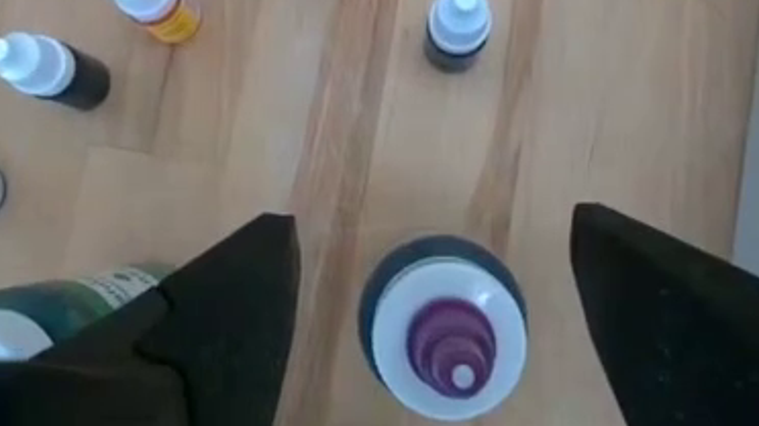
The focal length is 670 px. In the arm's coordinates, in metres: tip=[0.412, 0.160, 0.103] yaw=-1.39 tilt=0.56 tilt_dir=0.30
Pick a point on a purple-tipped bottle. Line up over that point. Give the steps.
Purple-tipped bottle: pixel (445, 329)
Where the gripper would land: (434, 238)
Gap right in the image ~ 0.002 m
Gap up in the image ~ -0.020 m
Image right, in the arm's axes = (cos(yaw), sin(yaw)) = (cos(-1.39), sin(-1.39)) = (0.180, -0.984)
Image up, in the arm's axes = (-sin(yaw), cos(yaw)) = (0.984, 0.180)
Move = gap right * image right + gap up * image up = 0.002 * (0.180, -0.984) + (-0.020) * (0.984, 0.180) = (-0.019, -0.006) m
Goal = tip + move = (0.412, 0.160) + (-0.019, -0.006) = (0.393, 0.154) m
Distance to move = sqrt((-0.019)**2 + (-0.006)**2) = 0.01992 m
Lined up to begin with (within 0.02 m)? 0.01992 < 0.02, so yes
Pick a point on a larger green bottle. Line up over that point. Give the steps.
Larger green bottle: pixel (45, 312)
Where the gripper would land: (434, 238)
Gap right in the image ~ -0.080 m
Gap up in the image ~ -0.017 m
Image right, in the arm's axes = (cos(yaw), sin(yaw)) = (cos(-1.39), sin(-1.39)) = (0.180, -0.984)
Image up, in the arm's axes = (-sin(yaw), cos(yaw)) = (0.984, 0.180)
Move = gap right * image right + gap up * image up = -0.080 * (0.180, -0.984) + (-0.017) * (0.984, 0.180) = (-0.031, 0.076) m
Goal = tip + move = (0.412, 0.160) + (-0.031, 0.076) = (0.381, 0.236) m
Distance to move = sqrt((-0.031)**2 + 0.076**2) = 0.082 m
Lined up to begin with (within 0.02 m)? 0.082 >= 0.02, so no
